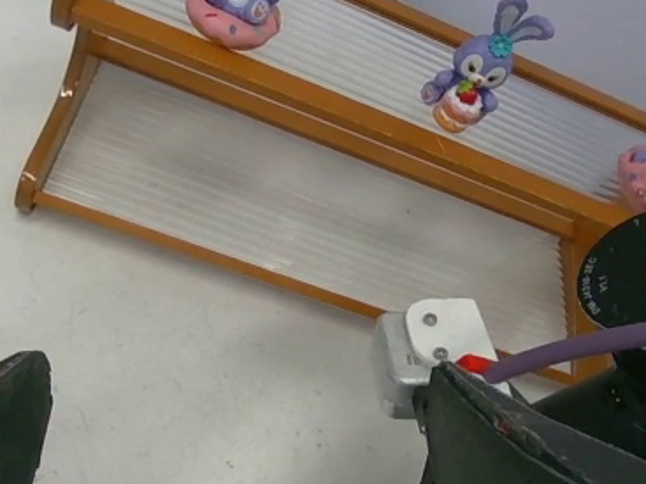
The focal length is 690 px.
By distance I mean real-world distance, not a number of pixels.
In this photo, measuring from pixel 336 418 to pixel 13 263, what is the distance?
25.4 cm

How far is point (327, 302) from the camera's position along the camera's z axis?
52.3cm

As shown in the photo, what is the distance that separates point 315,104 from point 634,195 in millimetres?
235

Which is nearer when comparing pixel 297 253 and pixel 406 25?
pixel 406 25

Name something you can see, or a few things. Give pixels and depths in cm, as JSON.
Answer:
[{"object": "shelf", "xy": [79, 93], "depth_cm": 52.9}]

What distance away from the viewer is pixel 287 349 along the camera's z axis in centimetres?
51.3

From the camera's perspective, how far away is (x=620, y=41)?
0.743 m

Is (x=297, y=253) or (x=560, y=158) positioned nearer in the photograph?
(x=560, y=158)

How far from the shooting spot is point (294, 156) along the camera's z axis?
2.035 feet

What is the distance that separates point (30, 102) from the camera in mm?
541

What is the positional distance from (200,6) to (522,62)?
262 millimetres

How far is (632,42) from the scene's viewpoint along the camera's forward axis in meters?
0.735

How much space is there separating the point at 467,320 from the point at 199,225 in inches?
11.60

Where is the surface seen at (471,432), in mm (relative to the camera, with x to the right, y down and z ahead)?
(25, 33, 119)

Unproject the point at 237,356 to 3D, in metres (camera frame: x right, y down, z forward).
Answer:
(-0.062, 0.083, 0.493)

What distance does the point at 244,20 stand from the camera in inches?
16.52

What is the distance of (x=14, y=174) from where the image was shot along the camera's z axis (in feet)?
1.636

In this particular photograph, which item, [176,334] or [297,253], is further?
[297,253]
